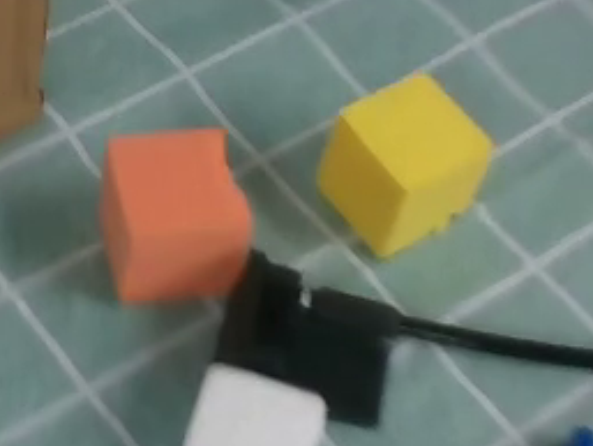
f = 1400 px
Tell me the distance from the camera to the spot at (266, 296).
403 mm.

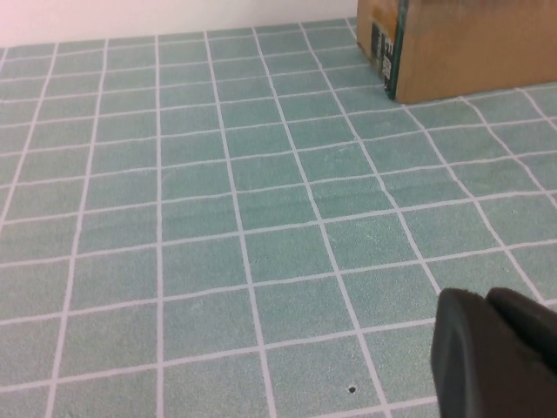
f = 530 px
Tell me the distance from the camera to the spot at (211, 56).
513 mm.

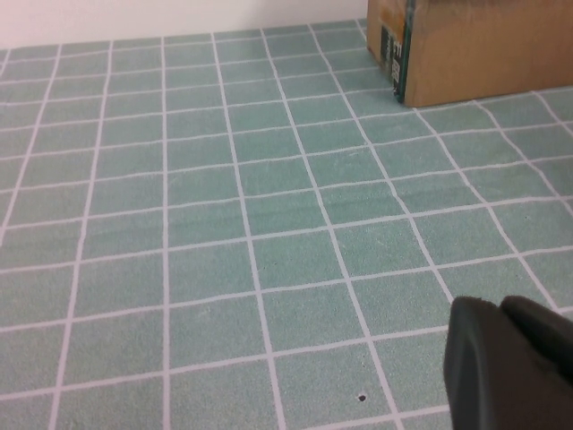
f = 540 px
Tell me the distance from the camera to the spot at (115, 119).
437 mm.

